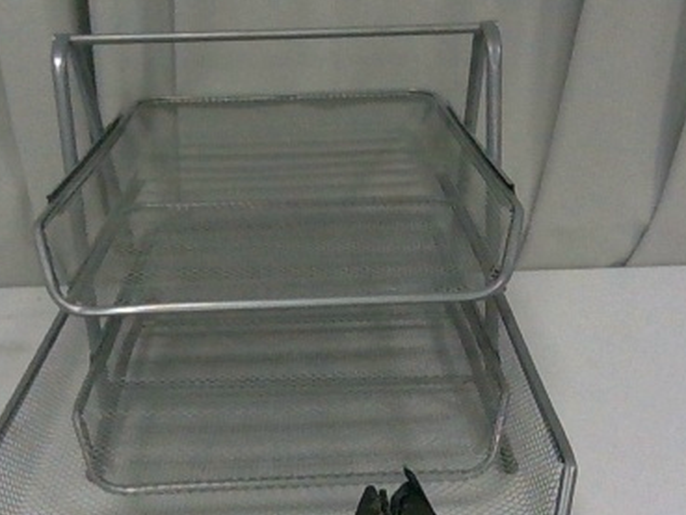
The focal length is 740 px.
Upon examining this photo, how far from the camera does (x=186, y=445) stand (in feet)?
1.692

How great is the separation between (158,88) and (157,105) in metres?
0.015

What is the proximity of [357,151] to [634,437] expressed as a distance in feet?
1.127

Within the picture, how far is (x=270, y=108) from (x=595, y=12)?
28.4 centimetres

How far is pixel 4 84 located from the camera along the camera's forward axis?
61.5cm

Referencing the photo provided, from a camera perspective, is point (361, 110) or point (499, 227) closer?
point (499, 227)

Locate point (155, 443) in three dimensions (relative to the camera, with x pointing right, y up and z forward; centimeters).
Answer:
(-13.6, -13.4, 51.7)

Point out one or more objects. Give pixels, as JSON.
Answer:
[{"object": "silver wire-mesh rack", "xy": [279, 344]}]

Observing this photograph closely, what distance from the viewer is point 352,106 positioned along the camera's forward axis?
68.2cm

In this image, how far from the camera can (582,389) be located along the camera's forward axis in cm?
59.4

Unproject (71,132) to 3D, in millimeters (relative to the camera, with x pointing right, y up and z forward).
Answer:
(-179, 82, 487)

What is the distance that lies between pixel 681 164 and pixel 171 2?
0.478 m

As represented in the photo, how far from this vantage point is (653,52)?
0.665 metres

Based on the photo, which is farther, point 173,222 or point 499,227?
point 173,222

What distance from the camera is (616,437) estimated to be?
53.9cm

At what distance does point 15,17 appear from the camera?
590mm

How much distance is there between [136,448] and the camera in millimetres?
510

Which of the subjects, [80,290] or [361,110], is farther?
[361,110]
